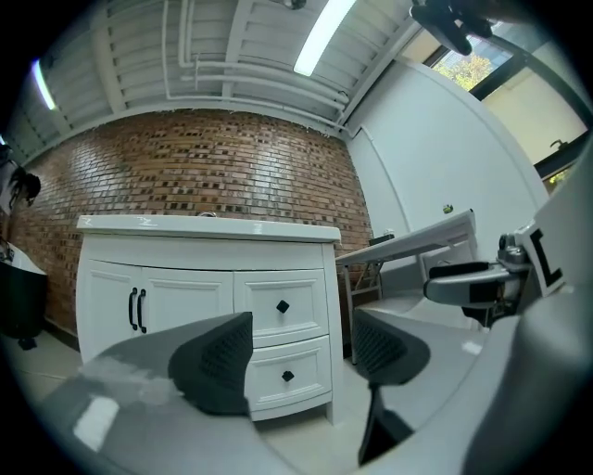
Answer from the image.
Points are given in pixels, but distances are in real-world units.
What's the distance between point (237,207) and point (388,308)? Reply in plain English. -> It comes to 1103 mm.
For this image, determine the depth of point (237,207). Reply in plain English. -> I'd say 907 mm.
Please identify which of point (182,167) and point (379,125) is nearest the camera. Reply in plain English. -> Point (182,167) is closer to the camera.
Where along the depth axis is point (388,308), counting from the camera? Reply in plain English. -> Estimated at 612 mm.
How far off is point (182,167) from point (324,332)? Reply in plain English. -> Somewhere around 1381 mm.
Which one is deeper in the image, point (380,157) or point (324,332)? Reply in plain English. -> That would be point (380,157).
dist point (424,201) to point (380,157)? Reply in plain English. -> approx 657 mm
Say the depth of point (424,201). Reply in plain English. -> Point (424,201) sits about 858 mm away.
